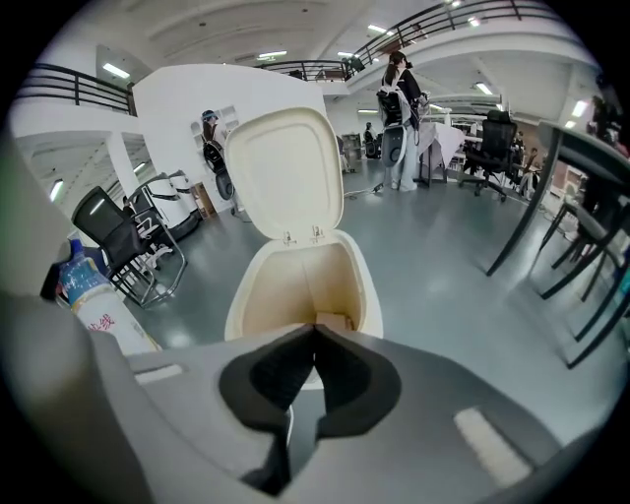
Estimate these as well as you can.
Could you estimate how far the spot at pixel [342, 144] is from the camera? 302 cm
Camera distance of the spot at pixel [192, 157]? 213 cm
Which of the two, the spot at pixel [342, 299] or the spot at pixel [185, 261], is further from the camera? the spot at pixel [185, 261]
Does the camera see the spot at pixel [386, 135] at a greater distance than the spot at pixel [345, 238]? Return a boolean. true
